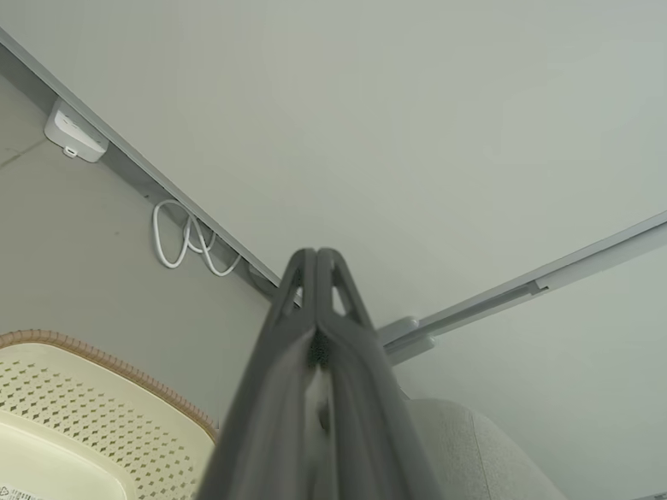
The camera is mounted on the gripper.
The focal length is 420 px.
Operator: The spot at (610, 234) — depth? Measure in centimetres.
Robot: 75.7 centimetres
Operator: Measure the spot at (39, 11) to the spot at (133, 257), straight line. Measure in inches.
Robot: 15.0 inches
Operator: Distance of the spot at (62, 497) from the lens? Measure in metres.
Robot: 0.444 metres
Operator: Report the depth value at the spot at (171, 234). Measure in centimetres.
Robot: 77.2 centimetres
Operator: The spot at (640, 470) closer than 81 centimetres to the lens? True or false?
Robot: false
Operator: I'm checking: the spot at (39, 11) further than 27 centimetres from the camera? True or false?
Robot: true
